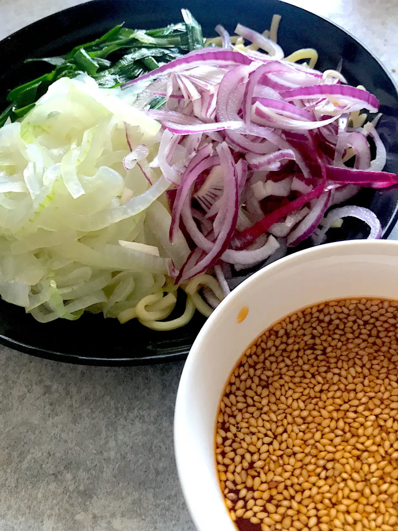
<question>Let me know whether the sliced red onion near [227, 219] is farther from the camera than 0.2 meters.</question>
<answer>Yes.</answer>
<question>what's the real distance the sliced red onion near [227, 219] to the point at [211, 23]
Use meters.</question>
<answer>0.149 meters.</answer>
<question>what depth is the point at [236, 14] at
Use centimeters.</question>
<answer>40.5 centimeters.</answer>
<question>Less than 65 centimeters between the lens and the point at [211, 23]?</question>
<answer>Yes.</answer>
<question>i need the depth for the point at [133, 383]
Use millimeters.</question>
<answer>326 millimeters.</answer>
